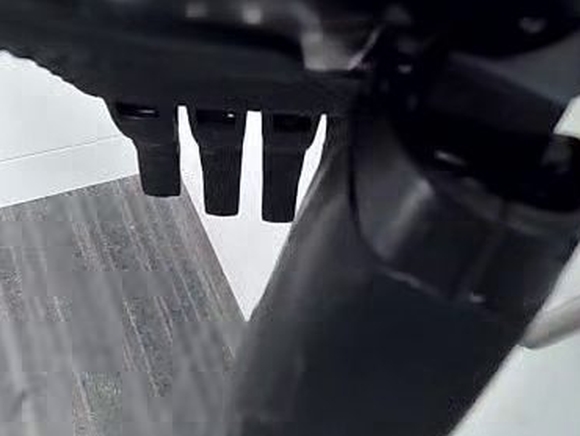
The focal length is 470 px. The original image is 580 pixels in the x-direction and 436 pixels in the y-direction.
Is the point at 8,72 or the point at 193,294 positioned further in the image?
the point at 193,294

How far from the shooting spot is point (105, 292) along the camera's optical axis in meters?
0.667

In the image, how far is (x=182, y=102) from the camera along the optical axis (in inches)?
3.25

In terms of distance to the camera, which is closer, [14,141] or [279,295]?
[279,295]

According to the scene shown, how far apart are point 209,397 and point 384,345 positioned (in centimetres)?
61.5

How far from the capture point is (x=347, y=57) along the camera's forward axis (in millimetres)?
60

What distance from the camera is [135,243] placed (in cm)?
70.5

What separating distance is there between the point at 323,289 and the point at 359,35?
0.106 feet

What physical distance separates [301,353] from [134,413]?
2.022 feet

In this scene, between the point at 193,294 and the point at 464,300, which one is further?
the point at 193,294

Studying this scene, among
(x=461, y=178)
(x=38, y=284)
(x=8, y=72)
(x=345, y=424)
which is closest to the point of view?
(x=461, y=178)

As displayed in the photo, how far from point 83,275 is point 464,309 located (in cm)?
69.5

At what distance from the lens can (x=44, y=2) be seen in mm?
55

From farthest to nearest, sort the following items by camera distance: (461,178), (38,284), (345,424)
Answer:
(38,284) → (345,424) → (461,178)

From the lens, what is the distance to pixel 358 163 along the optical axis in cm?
5.7

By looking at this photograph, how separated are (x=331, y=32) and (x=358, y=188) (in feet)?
0.064

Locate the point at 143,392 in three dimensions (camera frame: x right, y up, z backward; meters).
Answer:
(-0.190, -0.227, -0.616)

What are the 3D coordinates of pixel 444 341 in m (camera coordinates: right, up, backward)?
(0.020, -0.016, -0.060)

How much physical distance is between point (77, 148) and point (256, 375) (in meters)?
0.641

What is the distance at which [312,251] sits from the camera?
0.207 feet

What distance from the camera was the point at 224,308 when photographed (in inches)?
26.82

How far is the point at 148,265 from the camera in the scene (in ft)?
2.270

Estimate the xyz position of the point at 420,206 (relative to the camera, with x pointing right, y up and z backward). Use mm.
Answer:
(14, 1, -51)
